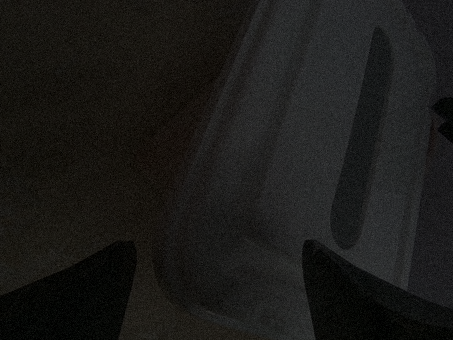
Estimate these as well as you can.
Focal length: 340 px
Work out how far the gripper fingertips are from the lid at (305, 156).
Around 69mm, I'd say.
